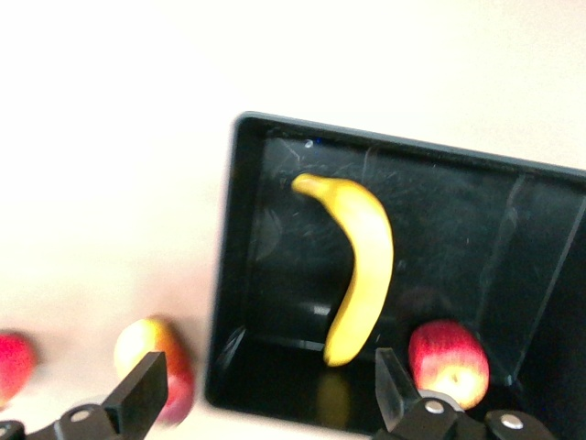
**For the fingers to point straight at the banana at (361,271), how much horizontal and vertical travel is needed, in cm? Leave out the unit. Positive means right and down.**
(+7, +0)

**Give the sideways, vertical and forward/back distances from the fingertips to the box at (439,211). Use cm. Leave out the unit. Count right and down and forward as positive.**
(+15, -6, +18)

**how far to the apple at (449,362) from gripper tips in each direction
Use cm. Leave out the unit. Positive means right and down and forward.**
(+15, +8, +15)

**What's the camera's distance to the red-yellow fruit at (135,346), in cm? Leave out the unit.**
36

